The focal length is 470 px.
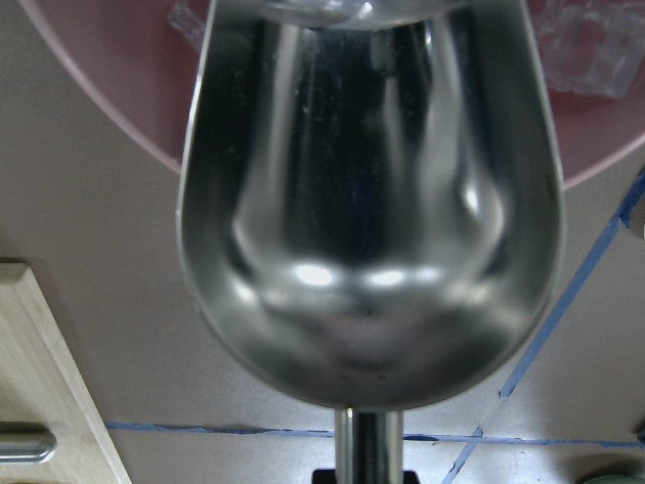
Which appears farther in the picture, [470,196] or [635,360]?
[635,360]

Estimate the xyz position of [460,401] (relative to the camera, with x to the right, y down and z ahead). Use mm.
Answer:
(118, 137, 407)

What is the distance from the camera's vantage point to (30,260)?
0.291 metres

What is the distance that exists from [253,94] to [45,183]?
0.188 m

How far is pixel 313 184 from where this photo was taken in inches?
4.57

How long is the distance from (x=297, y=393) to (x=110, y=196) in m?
0.197

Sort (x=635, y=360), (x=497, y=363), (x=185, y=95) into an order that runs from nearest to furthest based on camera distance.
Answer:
(x=497, y=363), (x=185, y=95), (x=635, y=360)

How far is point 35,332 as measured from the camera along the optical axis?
0.309 m

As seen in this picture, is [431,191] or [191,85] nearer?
[431,191]

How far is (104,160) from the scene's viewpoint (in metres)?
0.248

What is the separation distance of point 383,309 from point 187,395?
1.063ft

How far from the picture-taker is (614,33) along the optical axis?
14.3 cm

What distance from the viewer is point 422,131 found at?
0.381 feet

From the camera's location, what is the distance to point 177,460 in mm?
457

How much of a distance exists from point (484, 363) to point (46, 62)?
0.732 ft

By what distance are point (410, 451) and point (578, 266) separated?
25.6 cm

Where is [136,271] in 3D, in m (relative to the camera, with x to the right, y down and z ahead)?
(-0.117, 0.019, 0.300)

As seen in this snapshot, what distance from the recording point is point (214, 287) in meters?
0.119

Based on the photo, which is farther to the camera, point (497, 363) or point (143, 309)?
point (143, 309)

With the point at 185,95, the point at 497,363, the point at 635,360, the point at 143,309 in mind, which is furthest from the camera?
the point at 635,360

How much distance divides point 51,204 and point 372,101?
0.218 meters

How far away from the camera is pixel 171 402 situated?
39.4 centimetres

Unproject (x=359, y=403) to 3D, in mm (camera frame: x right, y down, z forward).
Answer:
(8, 36, 106)
